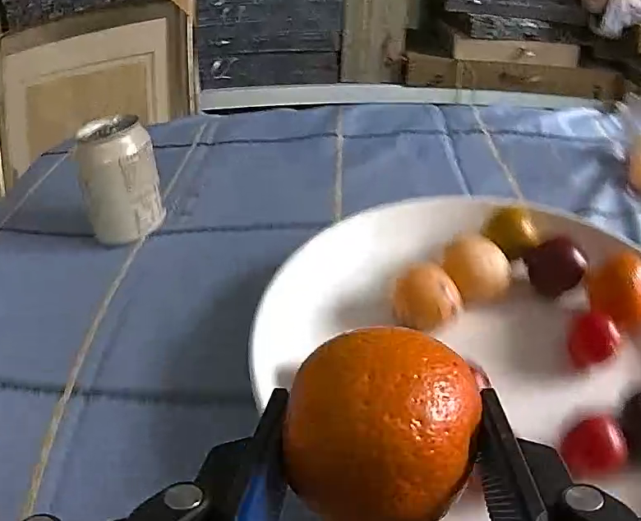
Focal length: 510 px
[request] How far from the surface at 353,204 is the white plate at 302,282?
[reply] The 3D distance between the white plate at 302,282 and the surface at 353,204 comes to 14.3 centimetres.
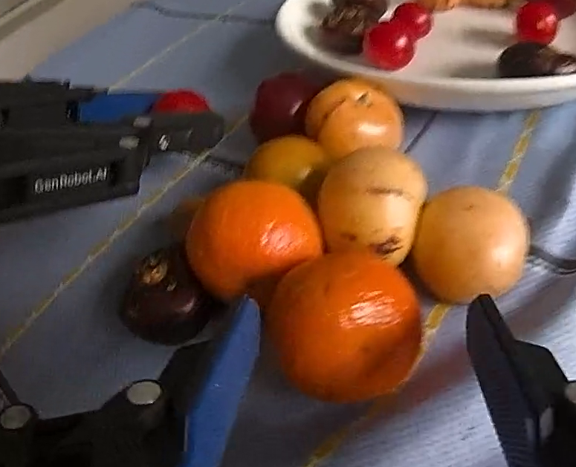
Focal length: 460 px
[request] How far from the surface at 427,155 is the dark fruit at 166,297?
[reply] The 3D distance between the dark fruit at 166,297 and the surface at 427,155 comes to 13.4 centimetres.
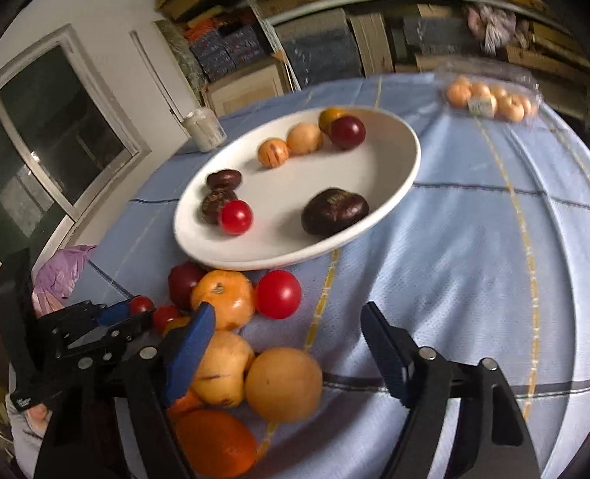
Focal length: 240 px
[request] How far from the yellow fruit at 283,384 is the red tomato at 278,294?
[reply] The 3D distance between the red tomato at 278,294 and the yellow fruit at 283,384 comes to 5.5 centimetres.
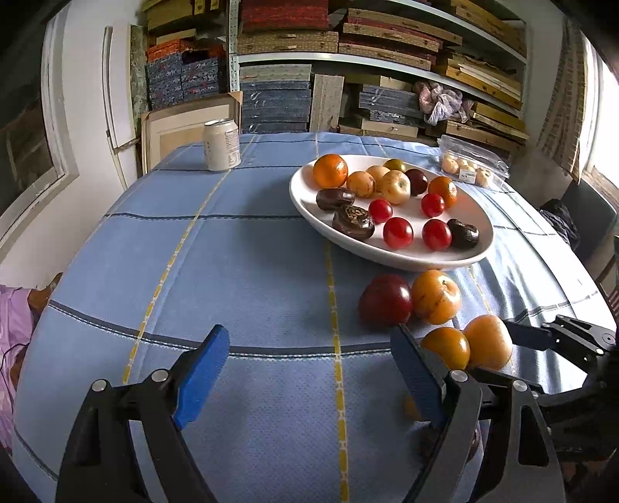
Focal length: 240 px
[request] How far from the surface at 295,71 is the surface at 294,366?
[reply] The 3D distance between the surface at 294,366 and the surface at 295,71 comes to 137.0 centimetres.
